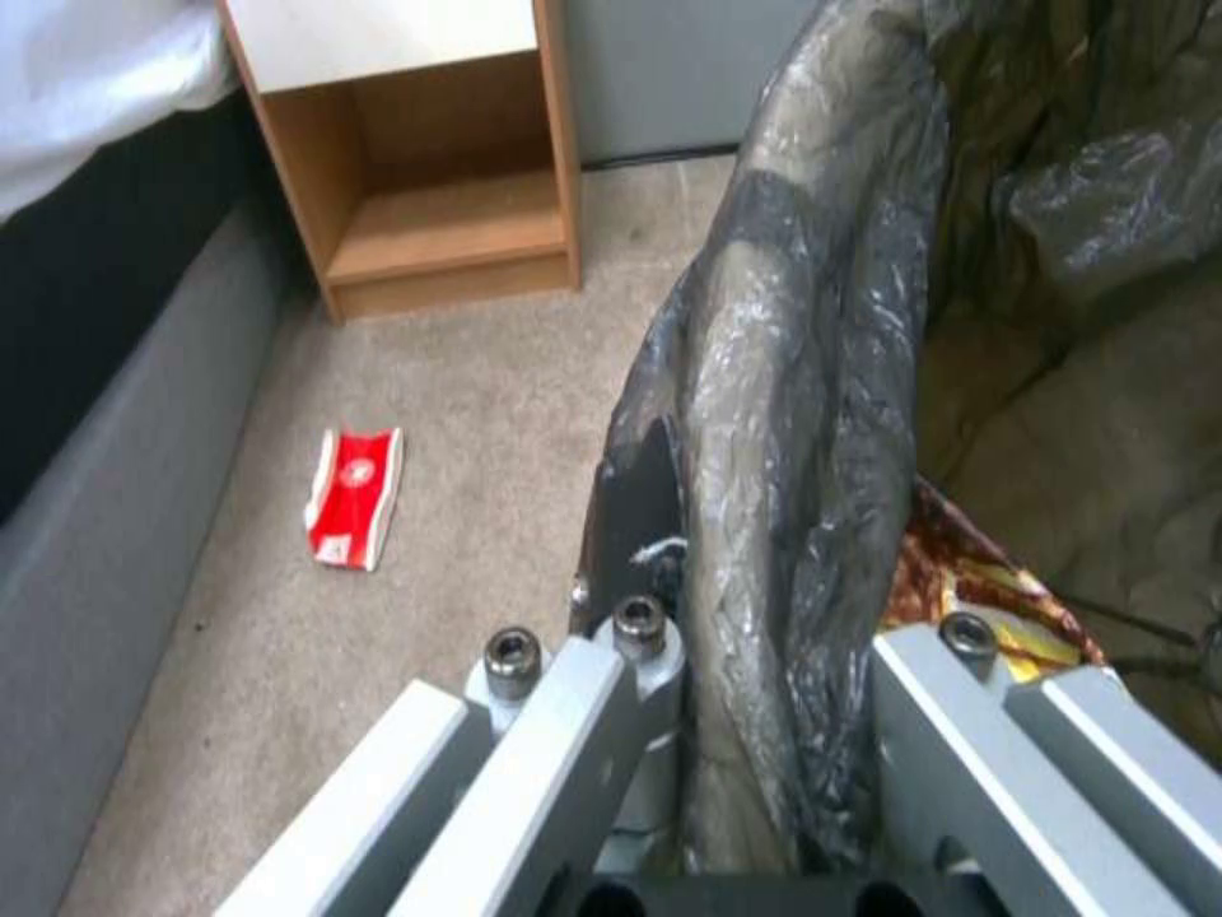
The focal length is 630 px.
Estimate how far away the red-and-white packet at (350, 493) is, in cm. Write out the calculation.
True span ≈ 10.3 cm
Opposite edges: (313, 485), (393, 503)
Span in pixels = sqrt((393 - 313)^2 + (503 - 485)^2) = 82 px
Depth = focal length * true span / span in pixels = 630 * 10.3 / 82 = 79.1 cm
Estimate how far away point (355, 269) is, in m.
0.935
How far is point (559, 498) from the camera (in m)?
0.720
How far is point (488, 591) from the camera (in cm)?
65.9
